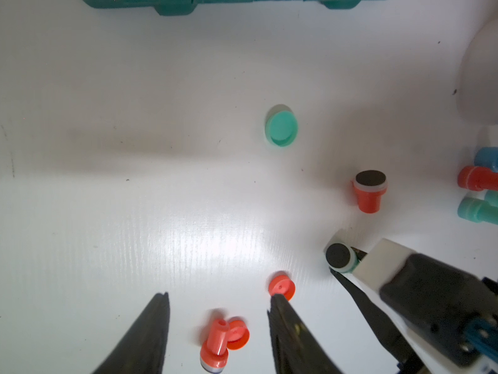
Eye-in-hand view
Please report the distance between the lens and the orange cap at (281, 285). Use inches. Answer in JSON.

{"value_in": 8.3}

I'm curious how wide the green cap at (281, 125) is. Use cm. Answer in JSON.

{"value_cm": 2.9}

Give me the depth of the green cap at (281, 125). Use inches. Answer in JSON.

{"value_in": 6.8}

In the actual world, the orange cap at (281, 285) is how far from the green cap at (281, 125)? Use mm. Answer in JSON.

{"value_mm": 146}

